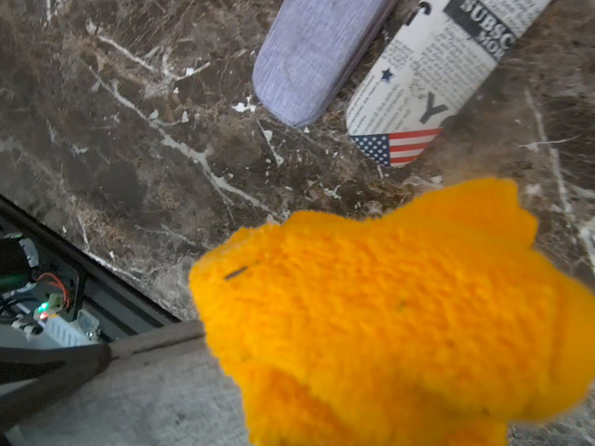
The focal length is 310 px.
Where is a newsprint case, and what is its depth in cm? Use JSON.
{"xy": [449, 62], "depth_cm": 18.7}
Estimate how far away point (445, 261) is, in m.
0.06
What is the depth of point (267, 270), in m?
0.06
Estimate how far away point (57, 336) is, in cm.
40.7
